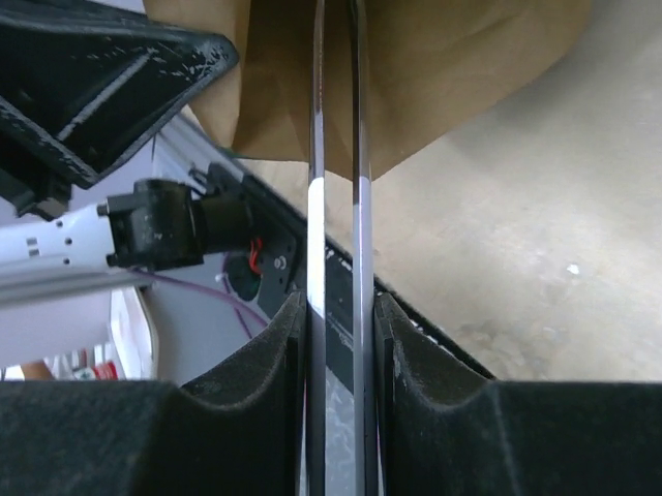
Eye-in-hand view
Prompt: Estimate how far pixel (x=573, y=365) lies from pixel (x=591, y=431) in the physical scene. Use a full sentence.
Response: The distance of pixel (x=591, y=431) from pixel (x=573, y=365) is about 27.4 cm.

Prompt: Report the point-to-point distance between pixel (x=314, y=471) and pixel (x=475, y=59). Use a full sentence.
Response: The Euclidean distance from pixel (x=314, y=471) to pixel (x=475, y=59) measures 18.2 cm.

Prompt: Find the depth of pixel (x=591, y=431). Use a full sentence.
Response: The estimated depth of pixel (x=591, y=431) from the camera is 3.2 cm.

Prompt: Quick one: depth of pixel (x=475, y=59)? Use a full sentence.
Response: The camera sees pixel (x=475, y=59) at a depth of 20.1 cm.

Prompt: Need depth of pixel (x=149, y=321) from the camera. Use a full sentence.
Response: The distance from the camera to pixel (x=149, y=321) comes out to 77.6 cm.

